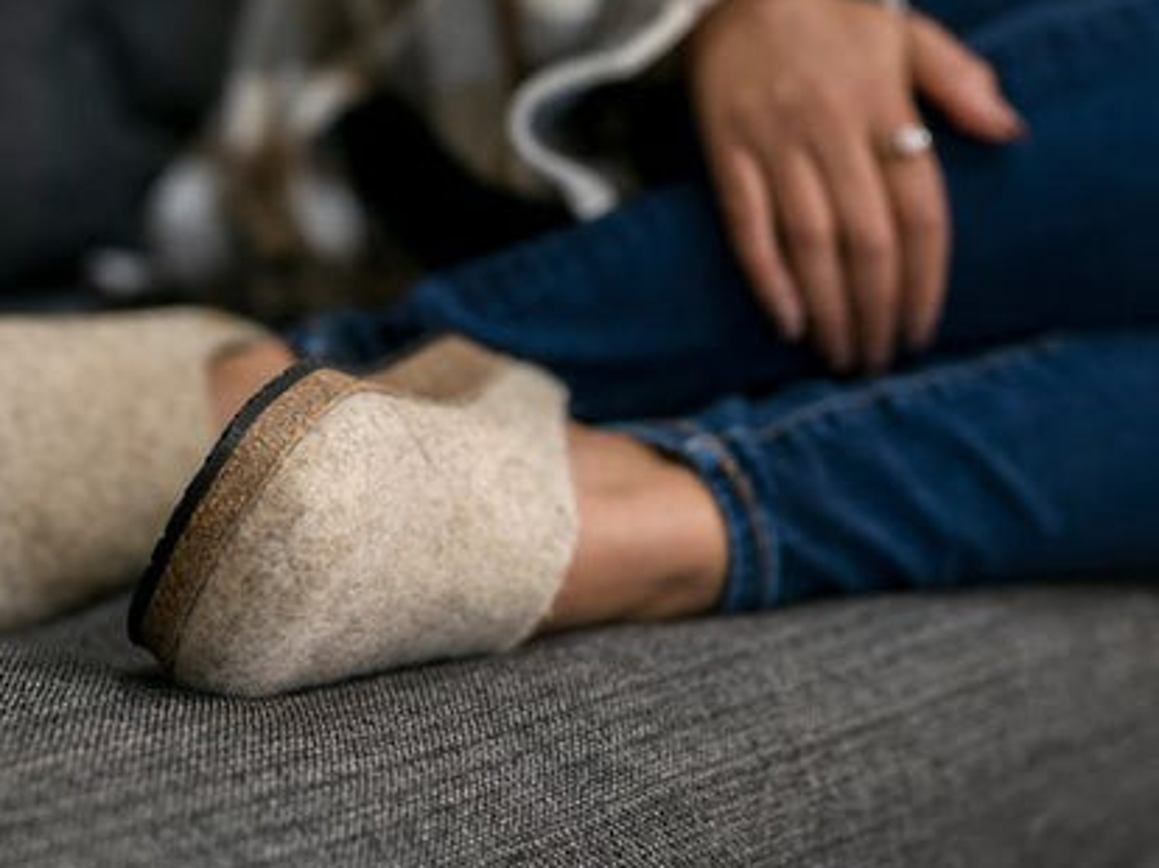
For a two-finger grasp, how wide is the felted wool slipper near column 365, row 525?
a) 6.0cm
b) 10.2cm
b)
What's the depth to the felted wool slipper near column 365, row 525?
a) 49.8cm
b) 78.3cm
b)
